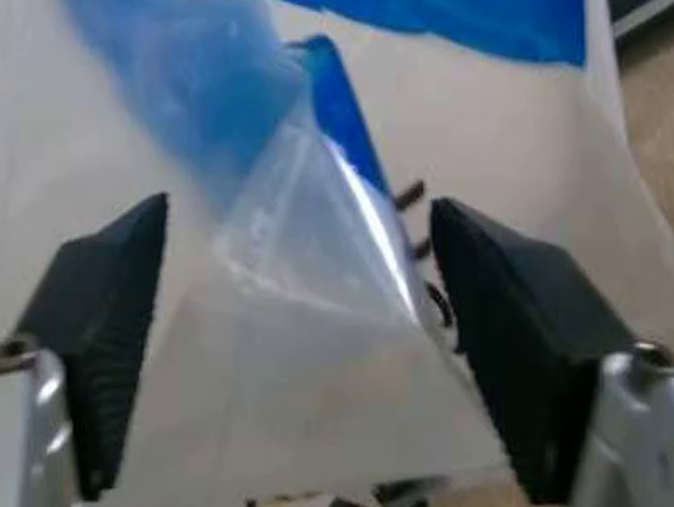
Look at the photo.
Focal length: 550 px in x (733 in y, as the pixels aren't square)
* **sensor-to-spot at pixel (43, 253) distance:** 282 mm
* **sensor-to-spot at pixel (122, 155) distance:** 289 mm
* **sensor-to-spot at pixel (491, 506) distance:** 600 mm
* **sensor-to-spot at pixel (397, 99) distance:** 451 mm
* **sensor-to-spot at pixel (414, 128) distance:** 477 mm
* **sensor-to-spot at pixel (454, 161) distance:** 531 mm
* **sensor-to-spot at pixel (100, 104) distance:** 278 mm
